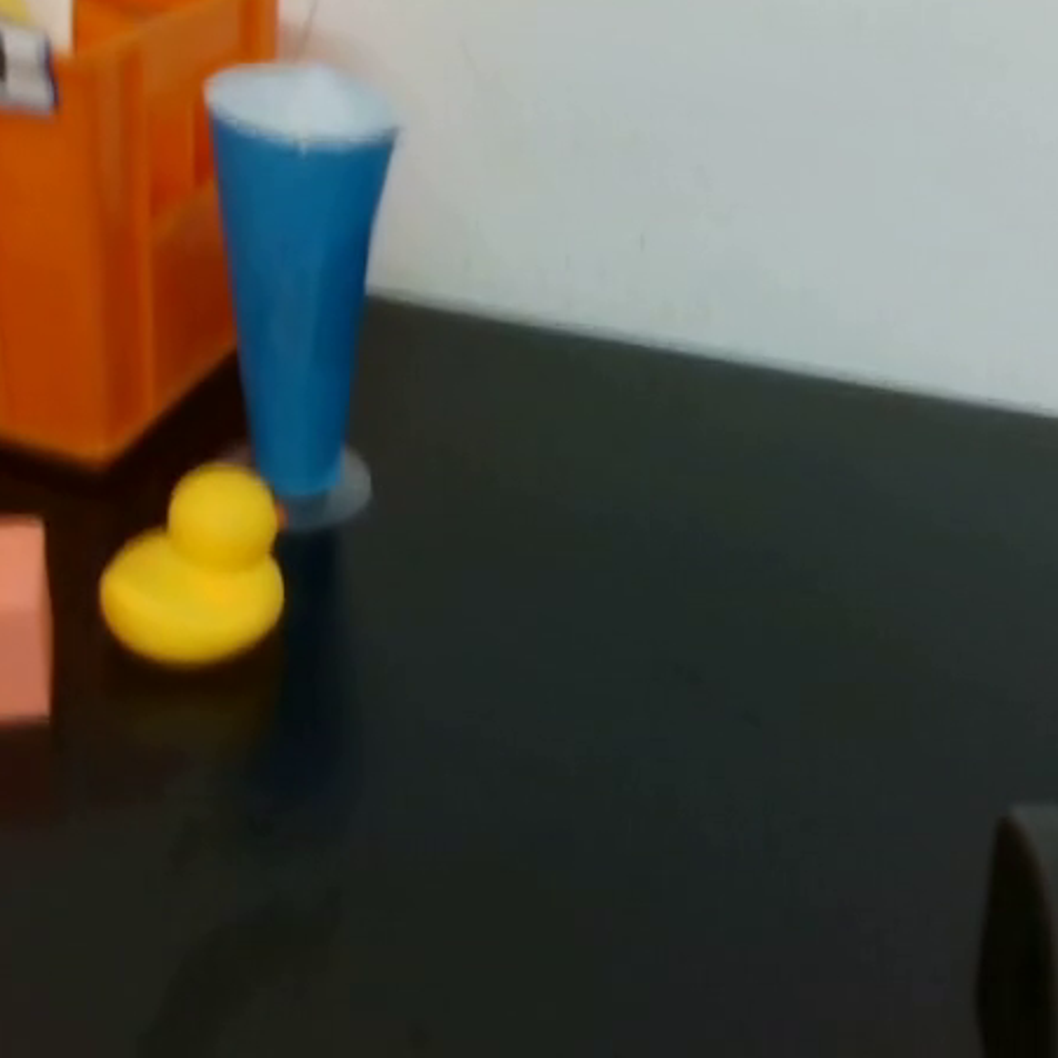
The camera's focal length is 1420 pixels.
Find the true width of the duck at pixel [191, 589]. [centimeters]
It measures about 5.5 cm.
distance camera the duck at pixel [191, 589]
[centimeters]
39.1 cm, roughly.
